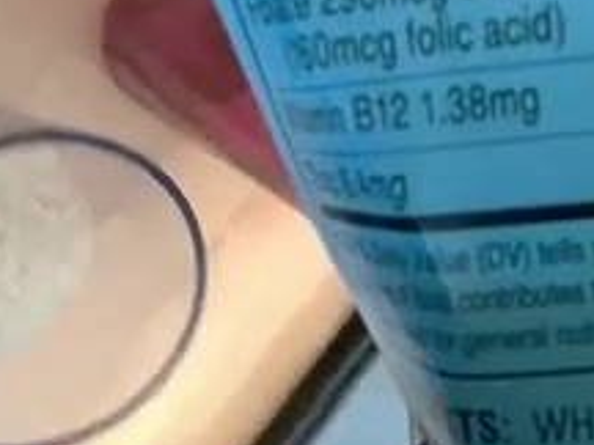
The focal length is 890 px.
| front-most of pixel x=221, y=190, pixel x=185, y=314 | pixel x=185, y=314 |
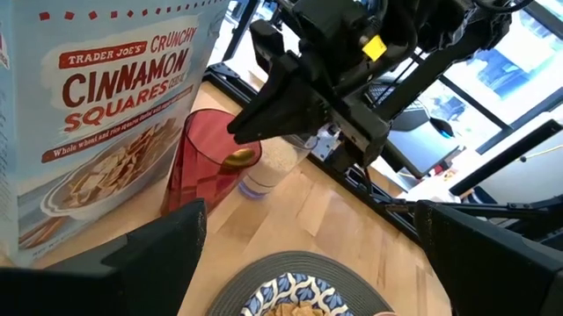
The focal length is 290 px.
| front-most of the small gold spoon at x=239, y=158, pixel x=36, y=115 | pixel x=36, y=115 |
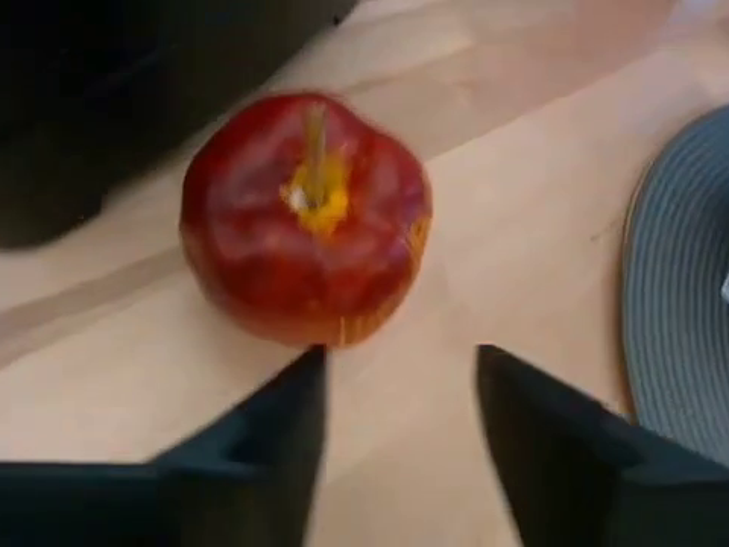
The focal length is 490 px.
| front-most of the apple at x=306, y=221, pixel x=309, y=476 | pixel x=309, y=476 |
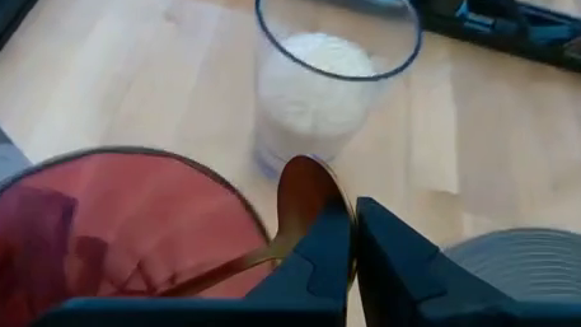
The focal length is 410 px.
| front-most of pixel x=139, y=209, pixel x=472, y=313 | pixel x=472, y=313 |
